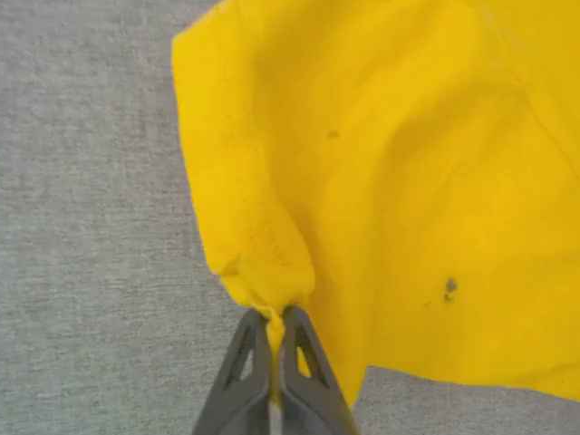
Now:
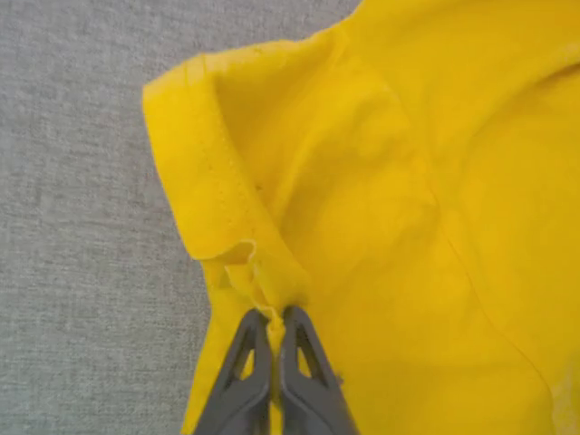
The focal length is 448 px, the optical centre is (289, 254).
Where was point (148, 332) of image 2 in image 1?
hidden
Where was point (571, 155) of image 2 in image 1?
out of view
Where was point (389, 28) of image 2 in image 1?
out of view
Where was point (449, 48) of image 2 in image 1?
out of view
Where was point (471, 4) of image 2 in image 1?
out of view
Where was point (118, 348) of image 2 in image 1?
hidden
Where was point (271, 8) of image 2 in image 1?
out of view
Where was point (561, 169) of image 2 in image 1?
out of view
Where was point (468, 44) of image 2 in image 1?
out of view
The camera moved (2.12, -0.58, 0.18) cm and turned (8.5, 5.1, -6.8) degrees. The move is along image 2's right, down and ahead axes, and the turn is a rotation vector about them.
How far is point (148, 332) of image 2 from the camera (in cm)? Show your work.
In image 1: hidden, so can't triangulate
Depth ≈ 13.0 cm
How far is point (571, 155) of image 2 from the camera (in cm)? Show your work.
In image 1: out of view, so can't triangulate
Depth ≈ 19.6 cm
